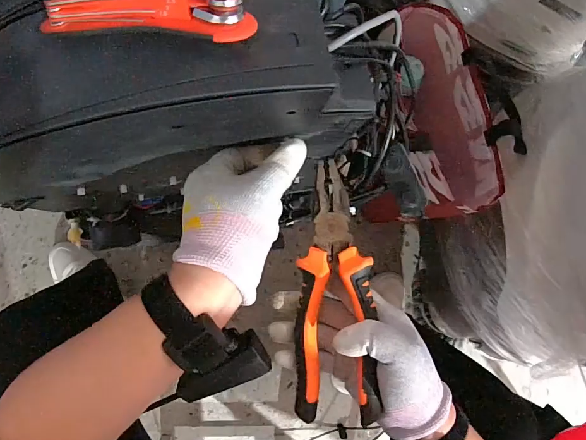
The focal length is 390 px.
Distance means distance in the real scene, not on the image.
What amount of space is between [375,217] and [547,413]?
0.532 metres

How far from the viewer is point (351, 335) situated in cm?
25.3

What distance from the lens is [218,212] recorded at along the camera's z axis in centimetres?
23.4

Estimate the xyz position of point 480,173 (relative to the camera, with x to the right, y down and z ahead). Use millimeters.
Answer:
(287, -81, 549)

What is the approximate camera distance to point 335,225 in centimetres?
28.8

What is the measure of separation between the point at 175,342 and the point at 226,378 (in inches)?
2.36

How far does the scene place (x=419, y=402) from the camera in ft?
0.785

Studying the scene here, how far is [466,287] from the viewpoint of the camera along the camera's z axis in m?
0.654

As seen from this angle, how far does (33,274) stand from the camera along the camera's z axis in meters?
0.700

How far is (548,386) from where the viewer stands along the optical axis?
0.891 meters

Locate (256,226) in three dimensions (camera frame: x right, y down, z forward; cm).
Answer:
(-2.2, 0.4, 23.8)

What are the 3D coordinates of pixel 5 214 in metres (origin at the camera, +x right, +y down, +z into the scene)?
(-0.631, -0.040, 0.699)

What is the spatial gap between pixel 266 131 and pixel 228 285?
11.2 cm

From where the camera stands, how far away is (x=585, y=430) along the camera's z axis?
0.321 metres

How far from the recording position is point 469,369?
0.457 metres
